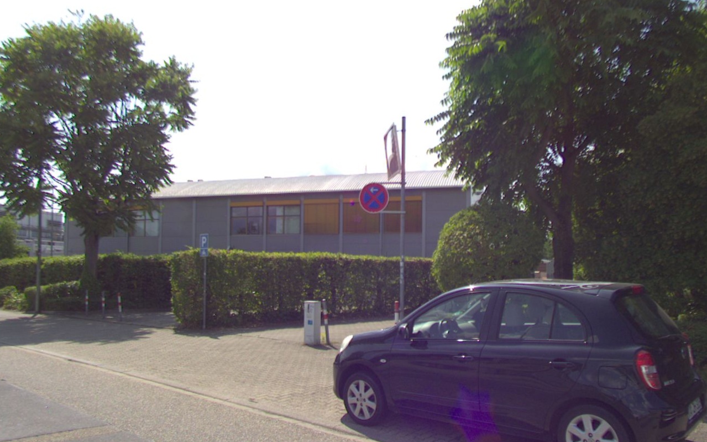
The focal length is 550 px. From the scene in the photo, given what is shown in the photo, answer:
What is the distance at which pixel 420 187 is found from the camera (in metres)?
35.6

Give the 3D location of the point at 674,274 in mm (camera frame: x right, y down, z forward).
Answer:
(5422, 878, 9156)

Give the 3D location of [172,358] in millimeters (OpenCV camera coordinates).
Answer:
(-3825, 2826, 11636)

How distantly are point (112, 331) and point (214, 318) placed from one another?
4442mm

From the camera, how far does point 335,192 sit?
37027 millimetres

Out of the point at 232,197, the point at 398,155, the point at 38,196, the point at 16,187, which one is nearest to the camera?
the point at 398,155

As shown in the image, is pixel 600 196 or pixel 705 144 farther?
pixel 600 196

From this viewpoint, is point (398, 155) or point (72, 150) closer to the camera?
point (398, 155)

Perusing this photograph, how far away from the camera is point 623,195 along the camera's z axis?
10209mm

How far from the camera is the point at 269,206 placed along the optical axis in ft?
125

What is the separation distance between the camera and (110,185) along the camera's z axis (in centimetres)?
2551

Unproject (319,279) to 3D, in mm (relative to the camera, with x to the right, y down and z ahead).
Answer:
(-1135, 1950, 18673)

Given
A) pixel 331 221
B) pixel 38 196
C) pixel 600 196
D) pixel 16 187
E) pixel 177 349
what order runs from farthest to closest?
pixel 331 221 → pixel 38 196 → pixel 16 187 → pixel 177 349 → pixel 600 196

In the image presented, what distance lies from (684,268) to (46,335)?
56.7 ft

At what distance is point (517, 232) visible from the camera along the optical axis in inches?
393

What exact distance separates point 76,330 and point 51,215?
8.27m

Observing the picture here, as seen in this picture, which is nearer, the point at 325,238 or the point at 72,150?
the point at 72,150

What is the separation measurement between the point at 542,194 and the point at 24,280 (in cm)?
2717

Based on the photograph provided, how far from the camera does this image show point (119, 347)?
13.6 meters

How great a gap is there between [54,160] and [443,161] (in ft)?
52.6

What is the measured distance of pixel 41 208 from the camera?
21532 mm

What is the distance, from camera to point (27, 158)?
20977 mm

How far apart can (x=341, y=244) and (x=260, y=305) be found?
1958 cm
